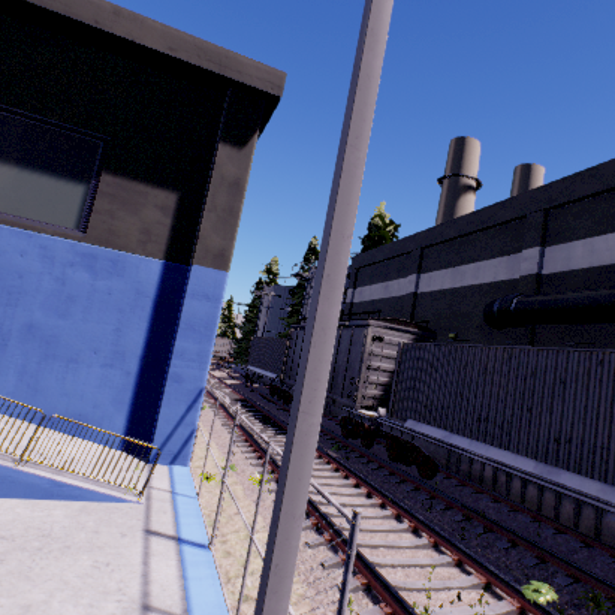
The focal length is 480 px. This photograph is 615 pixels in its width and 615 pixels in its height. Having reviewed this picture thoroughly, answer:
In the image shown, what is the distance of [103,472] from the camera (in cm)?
1040

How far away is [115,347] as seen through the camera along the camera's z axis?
12.7 meters

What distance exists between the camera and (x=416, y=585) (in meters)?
7.06

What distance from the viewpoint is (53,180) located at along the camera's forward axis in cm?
1256

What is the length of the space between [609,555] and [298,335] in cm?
1907

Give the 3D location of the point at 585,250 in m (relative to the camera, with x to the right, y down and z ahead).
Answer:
(9.33, -1.90, 14.99)

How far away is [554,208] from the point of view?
658 inches

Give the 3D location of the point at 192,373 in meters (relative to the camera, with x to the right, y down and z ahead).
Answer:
(-2.85, 1.67, 12.68)

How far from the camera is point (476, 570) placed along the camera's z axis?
302 inches

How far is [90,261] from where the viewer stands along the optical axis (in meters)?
12.6

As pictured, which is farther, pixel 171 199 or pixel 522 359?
pixel 171 199

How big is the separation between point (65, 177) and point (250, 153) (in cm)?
461

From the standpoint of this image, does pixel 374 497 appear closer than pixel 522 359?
No

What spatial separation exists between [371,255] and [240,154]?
19.5 metres

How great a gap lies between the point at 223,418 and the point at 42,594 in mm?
14774

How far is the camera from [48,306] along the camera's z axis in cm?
1230

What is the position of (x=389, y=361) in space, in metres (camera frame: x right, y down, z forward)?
(3.25, 2.07, 18.28)

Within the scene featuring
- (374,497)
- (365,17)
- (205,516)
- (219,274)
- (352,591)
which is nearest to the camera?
(365,17)

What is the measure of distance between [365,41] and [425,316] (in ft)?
70.2

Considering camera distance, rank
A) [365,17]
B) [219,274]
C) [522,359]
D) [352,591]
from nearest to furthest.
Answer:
[365,17]
[352,591]
[522,359]
[219,274]

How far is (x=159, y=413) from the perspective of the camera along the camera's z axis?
12412 mm

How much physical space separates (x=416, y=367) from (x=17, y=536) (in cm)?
1071

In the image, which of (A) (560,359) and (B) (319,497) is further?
(B) (319,497)
